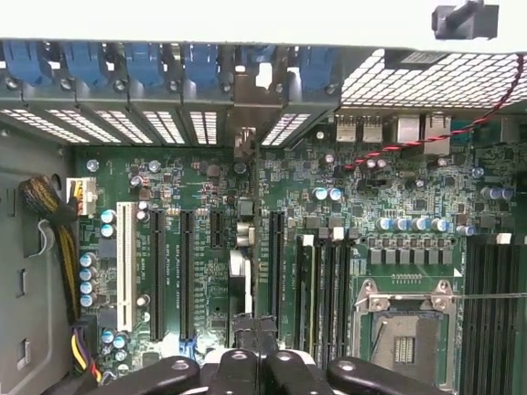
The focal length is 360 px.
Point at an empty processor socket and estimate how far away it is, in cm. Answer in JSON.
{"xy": [403, 342], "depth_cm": 25.8}
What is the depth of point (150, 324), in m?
0.249
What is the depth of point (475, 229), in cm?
25.6
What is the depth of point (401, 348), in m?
0.258
